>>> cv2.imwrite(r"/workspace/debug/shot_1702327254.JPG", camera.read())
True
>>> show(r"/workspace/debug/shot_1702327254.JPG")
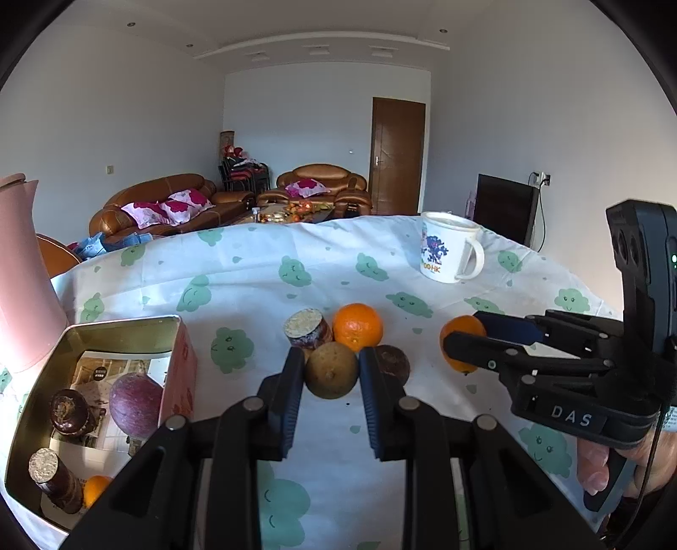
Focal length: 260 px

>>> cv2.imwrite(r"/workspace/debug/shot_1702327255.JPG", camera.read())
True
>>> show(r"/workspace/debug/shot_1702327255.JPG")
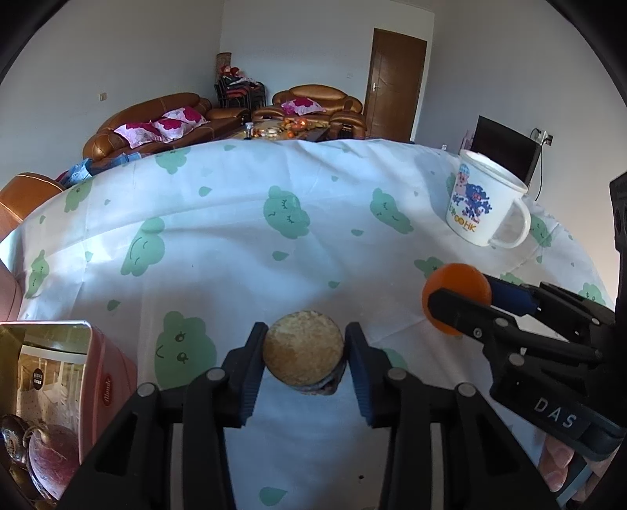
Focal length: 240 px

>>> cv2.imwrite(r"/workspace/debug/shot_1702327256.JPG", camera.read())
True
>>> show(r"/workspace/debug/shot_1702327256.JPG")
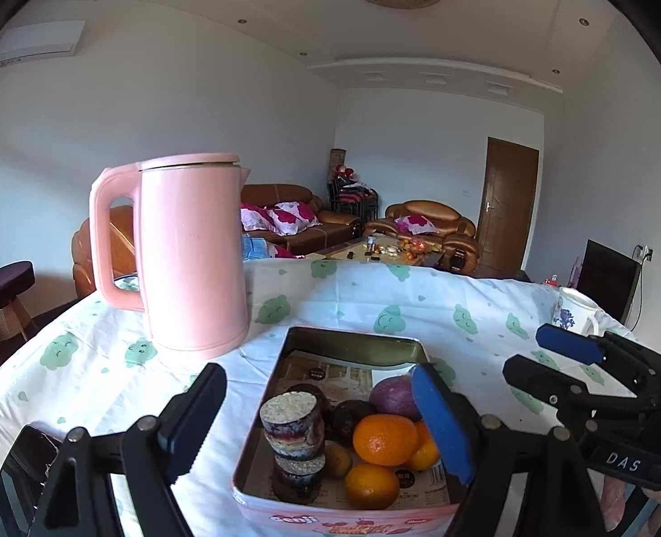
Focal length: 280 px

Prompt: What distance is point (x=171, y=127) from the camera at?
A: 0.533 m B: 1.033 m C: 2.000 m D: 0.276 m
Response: C

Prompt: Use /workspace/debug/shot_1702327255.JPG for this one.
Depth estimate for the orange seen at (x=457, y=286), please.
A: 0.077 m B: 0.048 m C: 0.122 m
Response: C

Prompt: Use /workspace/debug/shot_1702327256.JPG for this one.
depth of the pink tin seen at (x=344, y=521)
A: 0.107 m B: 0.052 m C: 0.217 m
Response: A

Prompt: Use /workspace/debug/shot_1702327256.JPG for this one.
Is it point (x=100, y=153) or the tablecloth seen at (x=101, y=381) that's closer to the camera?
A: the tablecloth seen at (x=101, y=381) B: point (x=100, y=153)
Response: A

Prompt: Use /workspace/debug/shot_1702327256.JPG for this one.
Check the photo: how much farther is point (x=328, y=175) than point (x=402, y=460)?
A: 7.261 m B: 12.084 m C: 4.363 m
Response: C

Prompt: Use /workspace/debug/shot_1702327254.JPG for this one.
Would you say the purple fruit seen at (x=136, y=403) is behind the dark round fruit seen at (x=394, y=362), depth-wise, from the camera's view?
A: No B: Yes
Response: A

